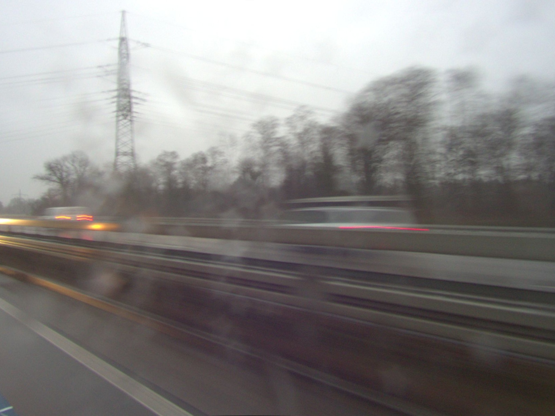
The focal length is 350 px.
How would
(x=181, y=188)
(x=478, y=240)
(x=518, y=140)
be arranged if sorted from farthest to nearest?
(x=181, y=188) > (x=518, y=140) > (x=478, y=240)

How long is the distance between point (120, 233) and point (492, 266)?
5.69 meters

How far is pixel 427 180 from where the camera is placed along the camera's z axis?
3853 centimetres

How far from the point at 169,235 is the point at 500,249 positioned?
4.17 m

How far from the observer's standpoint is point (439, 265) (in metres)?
3.14

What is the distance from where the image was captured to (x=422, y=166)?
110 feet

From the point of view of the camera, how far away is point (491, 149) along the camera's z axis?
115ft

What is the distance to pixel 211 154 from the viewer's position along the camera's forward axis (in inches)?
2889

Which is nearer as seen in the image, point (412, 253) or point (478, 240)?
point (478, 240)

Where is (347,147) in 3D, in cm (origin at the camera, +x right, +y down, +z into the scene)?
(744, -638, 3814)

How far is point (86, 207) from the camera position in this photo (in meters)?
24.6

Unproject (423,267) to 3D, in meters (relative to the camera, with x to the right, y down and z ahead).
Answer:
(1.29, 0.52, 3.19)

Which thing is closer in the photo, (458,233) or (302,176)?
(458,233)

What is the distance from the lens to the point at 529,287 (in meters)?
3.22

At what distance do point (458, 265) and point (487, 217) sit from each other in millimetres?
446

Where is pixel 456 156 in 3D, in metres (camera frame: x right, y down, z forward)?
(22.12, -6.21, 44.83)

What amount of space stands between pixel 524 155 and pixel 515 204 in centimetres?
3727

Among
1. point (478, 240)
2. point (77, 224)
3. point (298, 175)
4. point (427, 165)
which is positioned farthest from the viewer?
point (298, 175)

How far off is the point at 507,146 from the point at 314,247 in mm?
37861

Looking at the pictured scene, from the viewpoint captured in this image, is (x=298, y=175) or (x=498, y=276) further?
(x=298, y=175)

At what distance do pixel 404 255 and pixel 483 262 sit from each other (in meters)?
0.63

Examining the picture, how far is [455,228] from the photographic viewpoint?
298cm

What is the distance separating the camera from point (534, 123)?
32.8 metres
